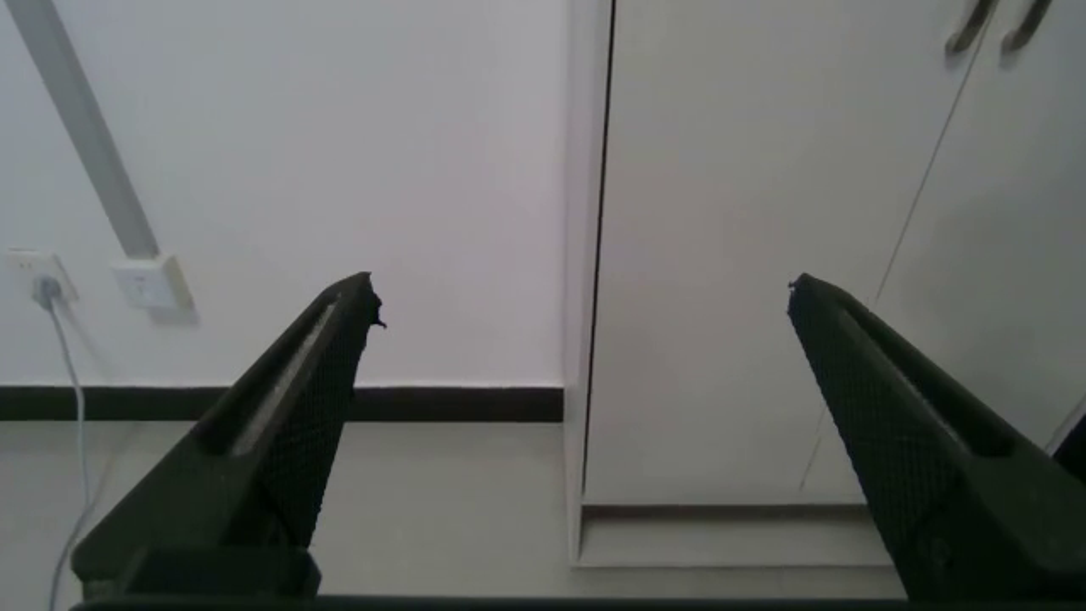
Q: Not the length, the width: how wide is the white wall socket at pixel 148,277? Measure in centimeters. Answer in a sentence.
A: The width across the white wall socket at pixel 148,277 works out to 5.8cm.
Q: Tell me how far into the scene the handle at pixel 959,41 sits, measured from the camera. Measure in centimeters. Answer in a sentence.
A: The handle at pixel 959,41 is at a depth of 27.5cm.
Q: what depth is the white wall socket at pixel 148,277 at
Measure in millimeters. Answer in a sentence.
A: Seen from the camera, the white wall socket at pixel 148,277 lies at a depth of 537mm.
